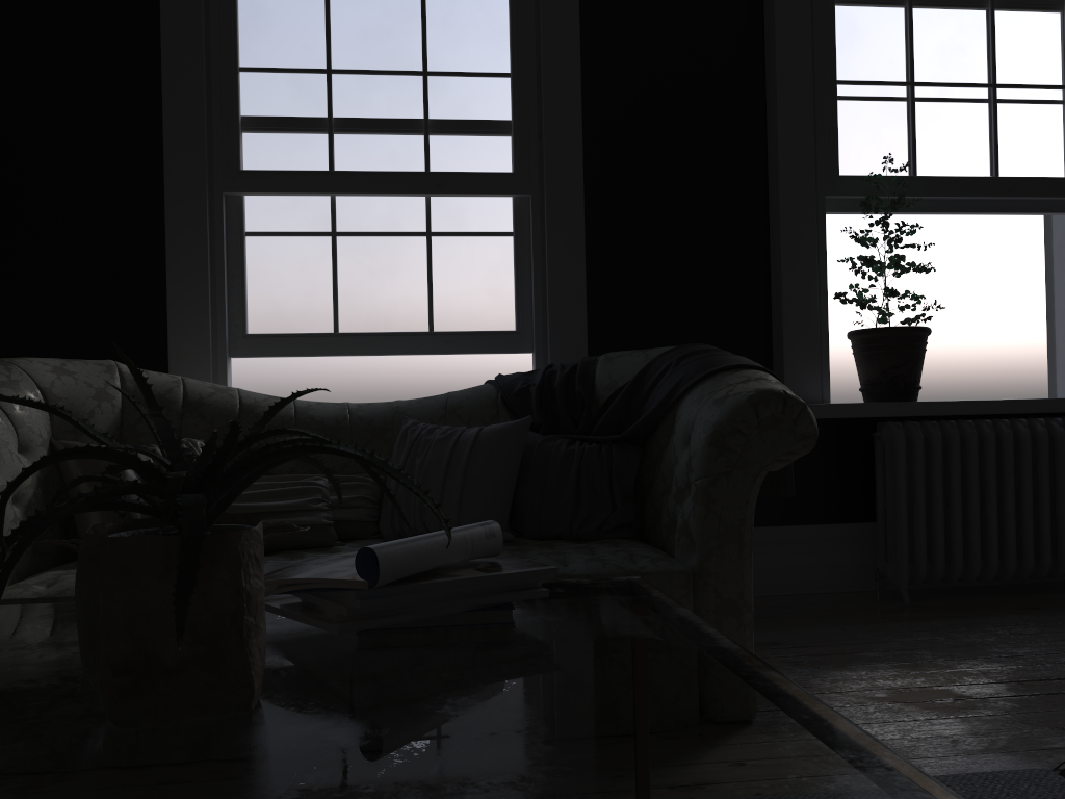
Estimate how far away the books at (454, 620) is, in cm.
141.6
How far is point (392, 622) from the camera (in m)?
1.40
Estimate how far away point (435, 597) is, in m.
1.41
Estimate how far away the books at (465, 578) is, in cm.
140.8
